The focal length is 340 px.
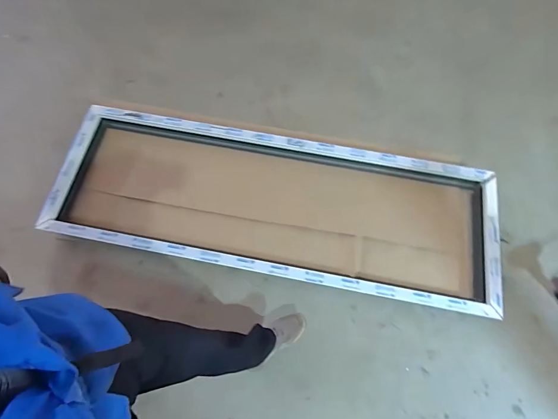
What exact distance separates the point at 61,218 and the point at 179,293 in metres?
0.62

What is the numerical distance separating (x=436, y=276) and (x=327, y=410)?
0.70 meters

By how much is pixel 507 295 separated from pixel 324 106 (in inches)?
48.79

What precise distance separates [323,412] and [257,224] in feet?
2.67

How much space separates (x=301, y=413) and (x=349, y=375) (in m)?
0.25

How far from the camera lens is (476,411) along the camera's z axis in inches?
51.00

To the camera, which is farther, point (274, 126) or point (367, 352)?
point (274, 126)

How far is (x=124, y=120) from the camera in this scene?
1.73m

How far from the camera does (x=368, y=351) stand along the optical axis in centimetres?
140.8

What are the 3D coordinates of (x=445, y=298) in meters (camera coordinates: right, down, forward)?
(0.662, 0.351, 1.352)

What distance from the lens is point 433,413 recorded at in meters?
1.29

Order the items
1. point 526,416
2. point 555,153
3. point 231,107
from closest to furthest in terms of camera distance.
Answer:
1. point 526,416
2. point 555,153
3. point 231,107

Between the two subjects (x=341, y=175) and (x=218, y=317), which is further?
(x=341, y=175)

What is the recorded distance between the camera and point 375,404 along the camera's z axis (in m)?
1.34

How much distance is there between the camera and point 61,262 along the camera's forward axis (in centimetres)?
144.1

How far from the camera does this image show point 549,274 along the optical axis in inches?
58.74

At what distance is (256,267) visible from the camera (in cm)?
138.5

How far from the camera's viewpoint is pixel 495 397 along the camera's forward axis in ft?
4.35

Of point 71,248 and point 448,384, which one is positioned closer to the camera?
point 448,384

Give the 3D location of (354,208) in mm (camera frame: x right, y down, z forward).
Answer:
(340, -7, 1537)

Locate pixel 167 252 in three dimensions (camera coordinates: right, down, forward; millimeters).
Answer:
(-461, 179, 1416)

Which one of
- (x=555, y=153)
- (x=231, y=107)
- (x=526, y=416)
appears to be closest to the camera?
(x=526, y=416)

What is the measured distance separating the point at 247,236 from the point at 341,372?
0.69 m
